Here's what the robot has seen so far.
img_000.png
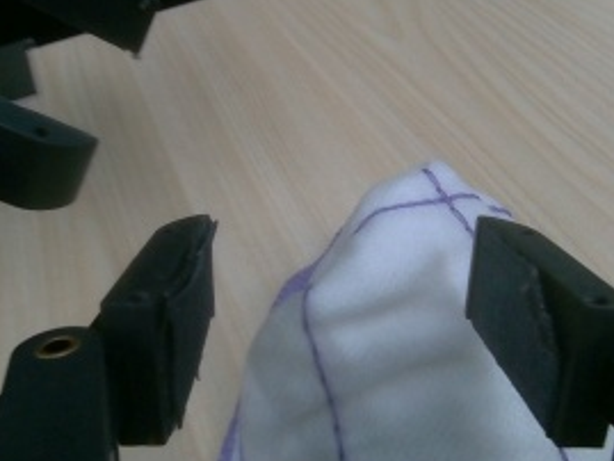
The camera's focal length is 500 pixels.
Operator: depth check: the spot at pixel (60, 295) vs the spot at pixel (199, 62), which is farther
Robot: I think the spot at pixel (199, 62).
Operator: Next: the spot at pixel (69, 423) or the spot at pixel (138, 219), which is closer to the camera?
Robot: The spot at pixel (69, 423) is nearer the lens.
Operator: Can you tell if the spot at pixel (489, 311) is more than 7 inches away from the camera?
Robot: no
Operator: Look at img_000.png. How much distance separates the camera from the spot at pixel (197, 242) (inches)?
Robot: It's roughly 3.3 inches from the lens.
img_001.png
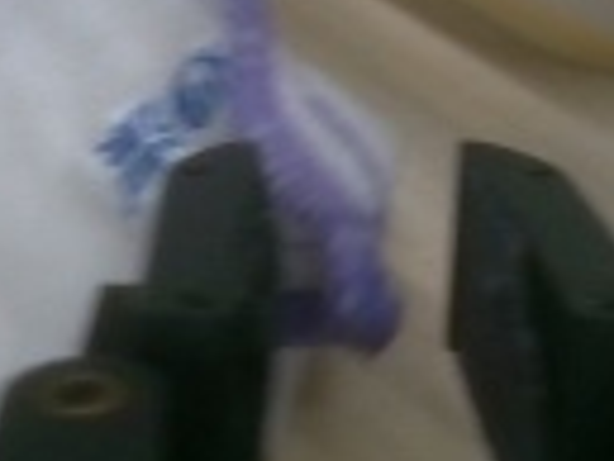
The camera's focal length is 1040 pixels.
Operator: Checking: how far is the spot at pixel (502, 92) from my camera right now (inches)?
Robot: It's roughly 5.5 inches from the lens.
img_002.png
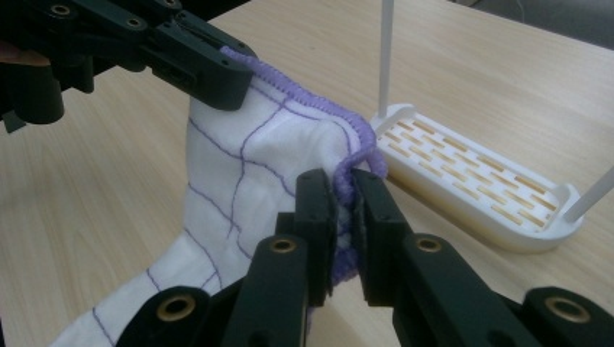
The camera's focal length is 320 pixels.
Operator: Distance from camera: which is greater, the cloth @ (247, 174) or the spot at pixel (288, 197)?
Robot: The cloth @ (247, 174).
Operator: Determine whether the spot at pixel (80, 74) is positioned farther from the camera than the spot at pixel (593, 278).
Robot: no
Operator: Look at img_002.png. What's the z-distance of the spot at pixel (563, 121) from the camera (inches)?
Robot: Close to 11.4 inches.
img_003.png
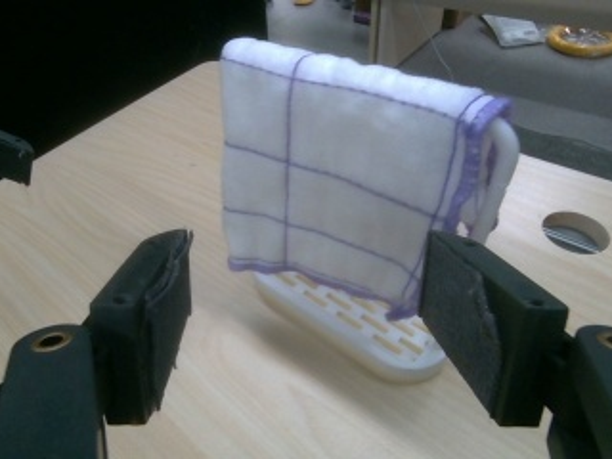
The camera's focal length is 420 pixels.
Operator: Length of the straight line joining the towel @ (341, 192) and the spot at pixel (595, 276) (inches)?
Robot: The distance is about 9.9 inches.
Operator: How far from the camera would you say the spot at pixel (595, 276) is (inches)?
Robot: Its depth is about 13.6 inches.
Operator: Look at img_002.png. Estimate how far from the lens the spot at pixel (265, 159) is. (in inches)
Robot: Close to 4.7 inches.
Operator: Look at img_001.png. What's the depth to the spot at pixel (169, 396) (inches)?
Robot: I'd say 2.9 inches.
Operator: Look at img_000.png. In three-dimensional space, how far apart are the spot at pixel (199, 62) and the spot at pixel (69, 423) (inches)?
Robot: About 8.7 inches apart.
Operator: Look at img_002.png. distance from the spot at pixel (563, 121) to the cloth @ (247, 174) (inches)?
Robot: Looks like 12.3 inches.
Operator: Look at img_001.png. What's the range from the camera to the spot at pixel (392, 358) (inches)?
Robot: 5.1 inches from the camera.
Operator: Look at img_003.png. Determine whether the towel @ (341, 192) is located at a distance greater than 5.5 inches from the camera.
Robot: yes
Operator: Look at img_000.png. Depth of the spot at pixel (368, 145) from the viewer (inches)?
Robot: I'd estimate 8.4 inches.
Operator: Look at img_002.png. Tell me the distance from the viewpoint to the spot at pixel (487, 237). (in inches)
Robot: It's 9.0 inches away.
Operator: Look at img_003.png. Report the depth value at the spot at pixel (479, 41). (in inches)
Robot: I'd say 76.4 inches.
